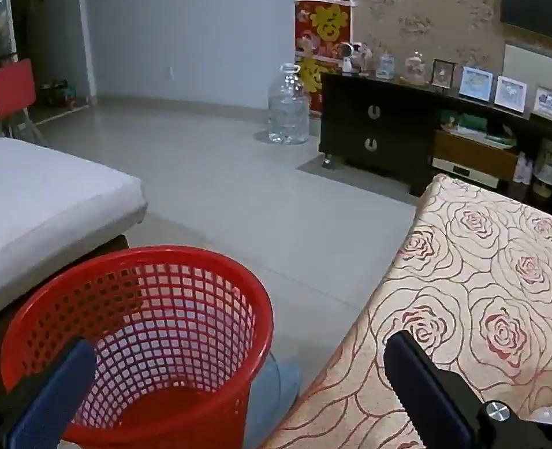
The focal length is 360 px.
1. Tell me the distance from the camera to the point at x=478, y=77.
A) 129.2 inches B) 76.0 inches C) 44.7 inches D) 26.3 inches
C
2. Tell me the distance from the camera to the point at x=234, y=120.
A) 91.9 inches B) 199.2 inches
A
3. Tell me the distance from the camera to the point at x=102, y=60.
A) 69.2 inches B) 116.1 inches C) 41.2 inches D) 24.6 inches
B
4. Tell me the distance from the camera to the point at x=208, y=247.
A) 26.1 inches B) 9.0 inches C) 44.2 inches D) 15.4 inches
C
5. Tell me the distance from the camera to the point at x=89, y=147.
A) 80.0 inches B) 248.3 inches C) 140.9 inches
A
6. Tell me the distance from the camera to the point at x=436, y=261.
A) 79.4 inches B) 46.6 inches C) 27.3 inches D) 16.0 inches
D
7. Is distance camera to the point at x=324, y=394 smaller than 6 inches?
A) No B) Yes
A
